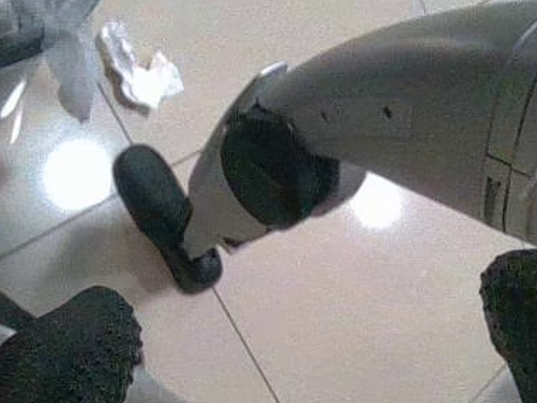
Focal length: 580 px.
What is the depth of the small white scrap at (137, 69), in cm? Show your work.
Physical size ≈ 9.4 cm
Edges: (100, 32), (165, 97)
Apparent size = sqrt((165 - 100)^2 + (97 - 32)^2) = 92 px
Distance from the camera = focal length * physical size / apparent size = 580 * 9.4 / 92 = 59.3 cm
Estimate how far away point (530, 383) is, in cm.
9.0
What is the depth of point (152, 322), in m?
0.641
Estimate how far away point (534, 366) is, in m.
0.088
